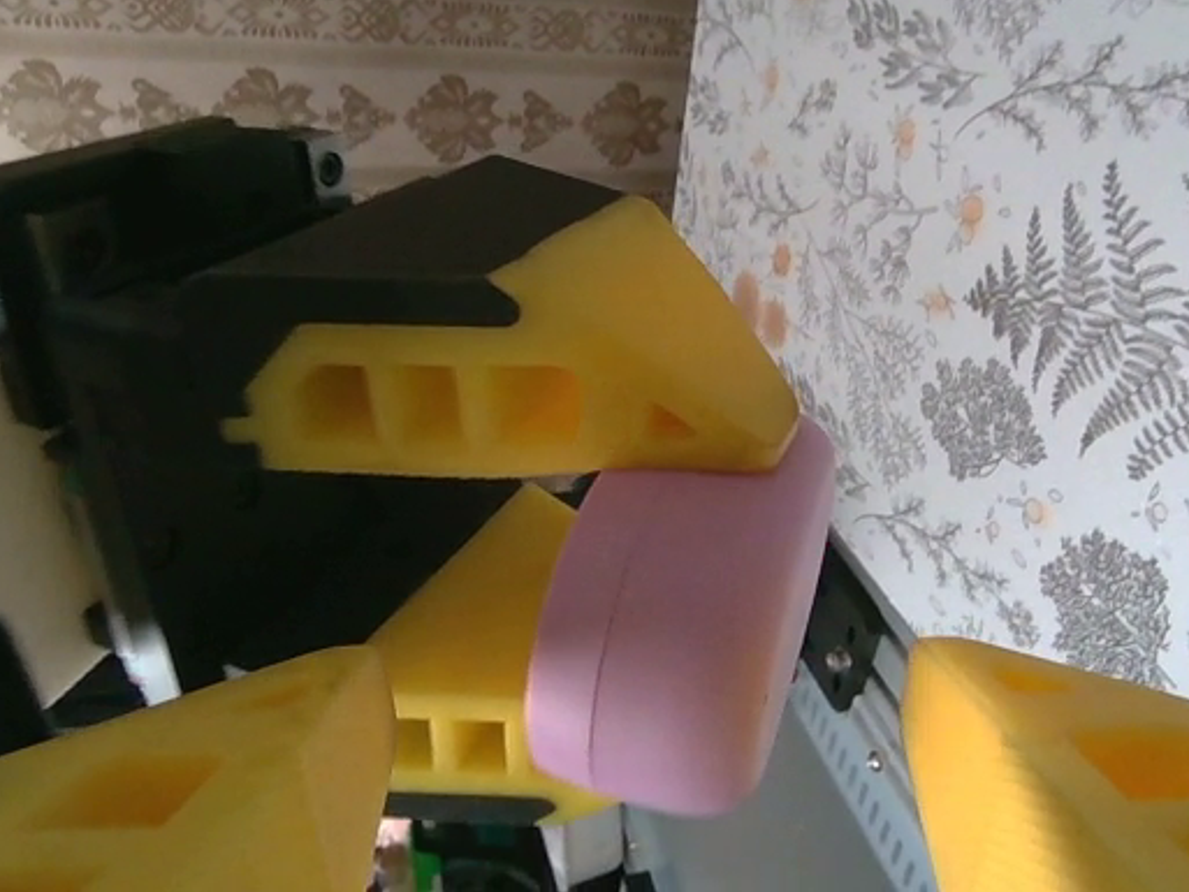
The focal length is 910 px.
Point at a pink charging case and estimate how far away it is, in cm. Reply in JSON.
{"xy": [684, 580], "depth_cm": 9.7}
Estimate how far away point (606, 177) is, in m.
0.747
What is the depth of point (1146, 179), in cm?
28.9
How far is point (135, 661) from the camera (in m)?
0.130
